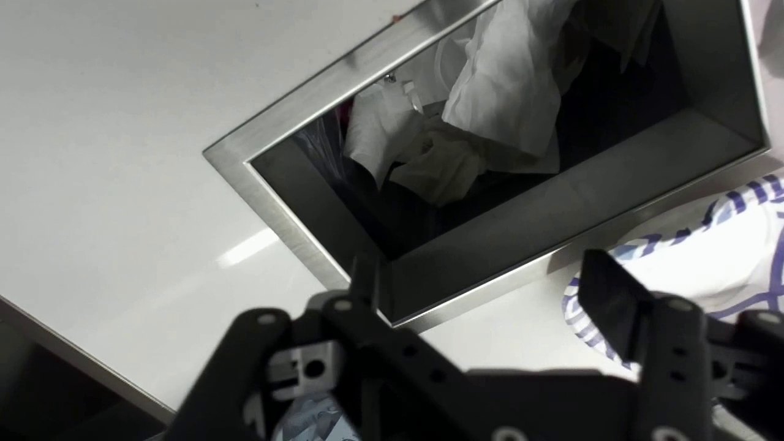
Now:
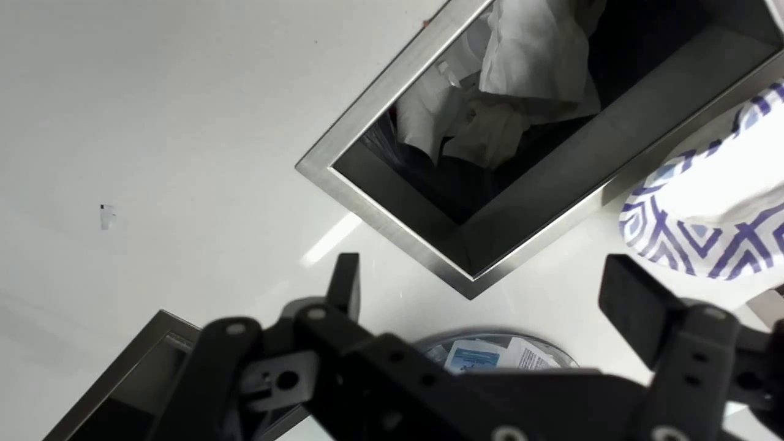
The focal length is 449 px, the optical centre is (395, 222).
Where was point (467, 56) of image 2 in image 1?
[436, 81]
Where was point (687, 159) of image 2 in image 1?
[650, 243]
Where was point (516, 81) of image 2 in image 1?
[481, 120]
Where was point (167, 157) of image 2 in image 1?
[33, 101]
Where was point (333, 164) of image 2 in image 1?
[251, 160]
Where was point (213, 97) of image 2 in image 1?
[109, 39]
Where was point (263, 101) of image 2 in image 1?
[176, 61]
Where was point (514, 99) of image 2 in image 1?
[475, 139]
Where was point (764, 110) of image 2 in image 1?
[739, 208]
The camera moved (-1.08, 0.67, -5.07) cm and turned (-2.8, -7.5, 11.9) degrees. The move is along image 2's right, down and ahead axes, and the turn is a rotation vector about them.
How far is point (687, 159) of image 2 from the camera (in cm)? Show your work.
In image 1: (650, 243)
Lens distortion: small
Corrected for the turn = (650, 243) rotated by (2.8, 7.5, -11.9) degrees = (731, 158)
Disparity in x = 731 − 687 = 44 px
Pixels from centre = 731 − 395 = 336 px
Depth = (focal length × move right − pixels from centre × move ahead) ÷ disparity = (449 × (-1.08) − 336 × (-5.07)) ÷ 44 = (-484.92 − (-1703.52)) ÷ 44 = 1218.6 ÷ 44 = 27.7 cm
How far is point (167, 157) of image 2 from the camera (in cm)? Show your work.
In image 1: (33, 101)
Lens distortion: small
Corrected for the turn = (33, 101) rotated by (2.8, 7.5, -11.9) degrees = (101, 155)
Disparity in x = 101 − 167 = -66 px
Pixels from centre = 101 − 395 = -294 px
Depth = (focal length × move right − pixels from centre × move ahead) ÷ disparity = (449 × (-1.08) − (-294) × (-5.07)) ÷ (-66) = (-484.92 − 1490.58) ÷ (-66) = -1975.5 ÷ (-66) = 29.9 cm
